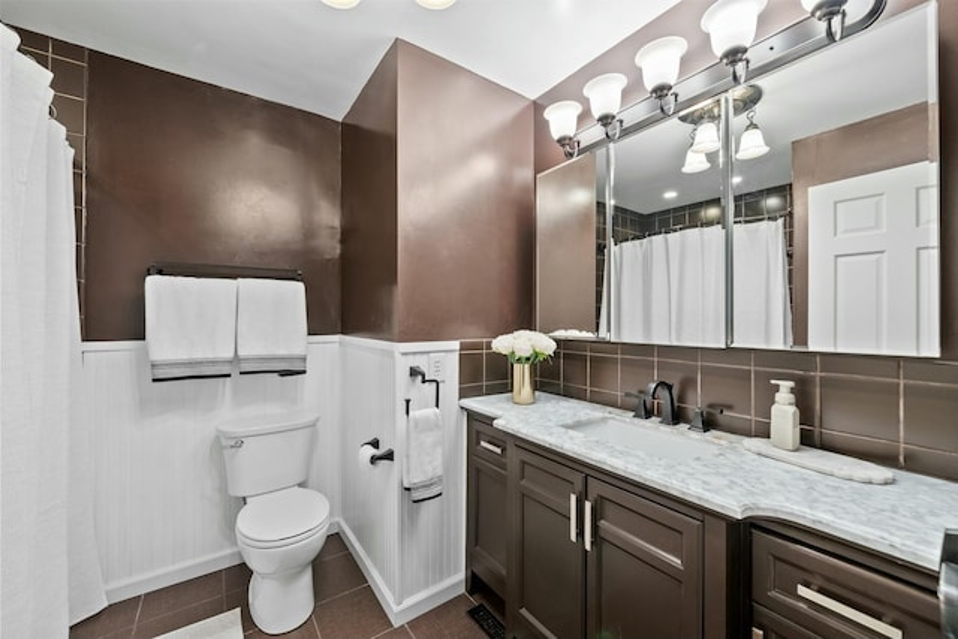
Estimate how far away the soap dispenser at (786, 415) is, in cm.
115.5
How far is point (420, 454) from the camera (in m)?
1.646
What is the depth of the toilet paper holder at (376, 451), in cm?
168.9
